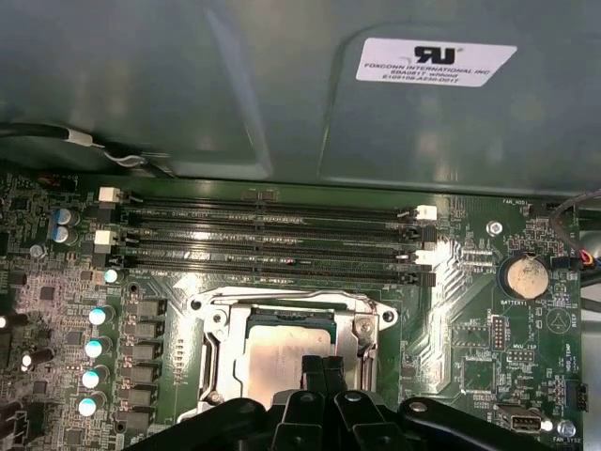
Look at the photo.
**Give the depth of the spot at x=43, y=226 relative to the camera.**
18.7 cm.

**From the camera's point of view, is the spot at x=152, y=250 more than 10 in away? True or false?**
False.

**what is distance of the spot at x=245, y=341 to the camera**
17.4 cm.

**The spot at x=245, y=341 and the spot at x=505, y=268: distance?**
13.0 cm.

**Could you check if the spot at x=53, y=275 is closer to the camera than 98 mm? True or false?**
False.

